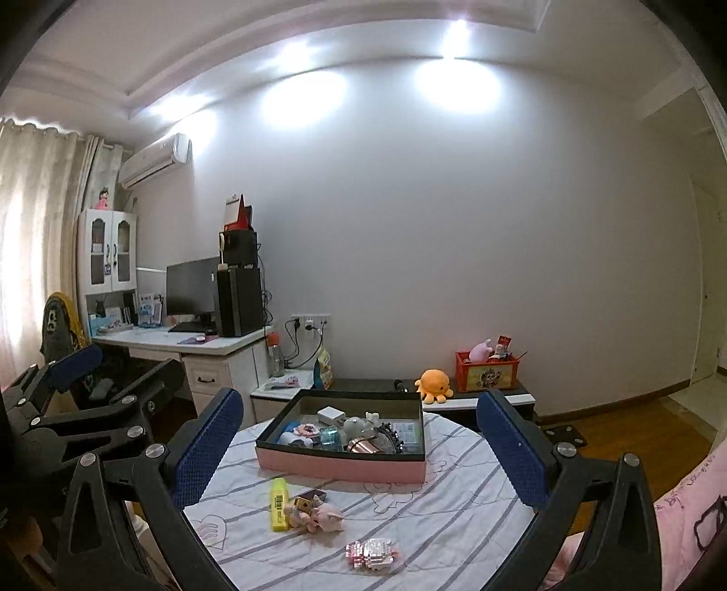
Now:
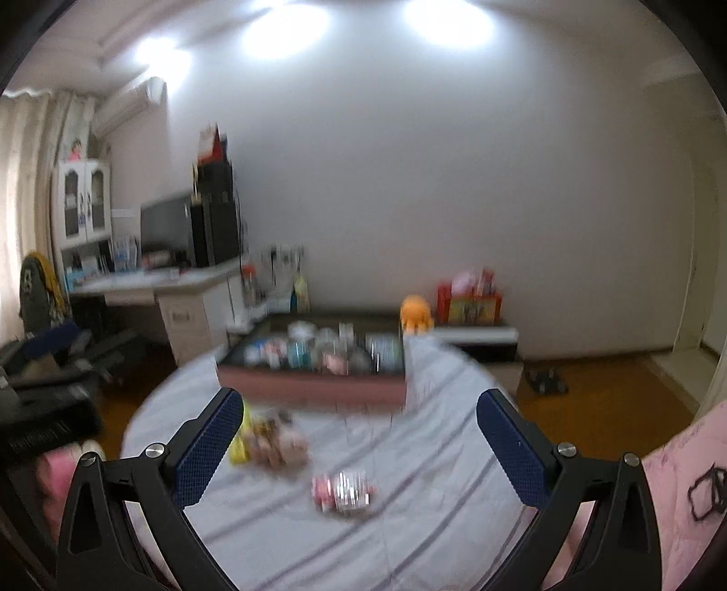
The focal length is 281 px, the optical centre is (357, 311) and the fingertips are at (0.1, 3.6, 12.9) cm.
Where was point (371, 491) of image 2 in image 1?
[395, 553]
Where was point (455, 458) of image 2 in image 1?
[466, 524]
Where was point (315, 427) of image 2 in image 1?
[346, 501]
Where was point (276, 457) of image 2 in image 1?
[313, 524]
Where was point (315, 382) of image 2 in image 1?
[344, 461]
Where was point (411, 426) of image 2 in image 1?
[429, 500]
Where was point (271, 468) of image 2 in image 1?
[309, 535]
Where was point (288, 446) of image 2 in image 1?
[324, 515]
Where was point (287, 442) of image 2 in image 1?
[323, 512]
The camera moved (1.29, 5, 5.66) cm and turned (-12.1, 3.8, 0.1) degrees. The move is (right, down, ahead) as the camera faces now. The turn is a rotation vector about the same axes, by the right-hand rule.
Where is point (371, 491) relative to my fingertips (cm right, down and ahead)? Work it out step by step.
Same point in image 1: (395, 553)
Lens distortion: too large to triangulate
Estimated depth: about 22.9 cm
Right of the camera: about 1.4 cm
Down from the camera: about 17.2 cm
Offset = (right, down, depth) - fingertips = (1.4, 17.2, 22.9) - (0.1, 3.6, 12.9) = (1.3, 13.6, 10.0) cm
Is that point where the fingertips would close? no
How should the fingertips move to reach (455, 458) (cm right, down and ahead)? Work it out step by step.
Same point in image 1: (466, 524)
Lens distortion: too large to triangulate
Estimated depth: about 26.4 cm
Right of the camera: about 10.7 cm
Down from the camera: about 16.0 cm
Offset = (right, down, depth) - fingertips = (10.7, 16.0, 26.4) - (0.1, 3.6, 12.9) = (10.6, 12.4, 13.5) cm
Is that point where the fingertips would close? no
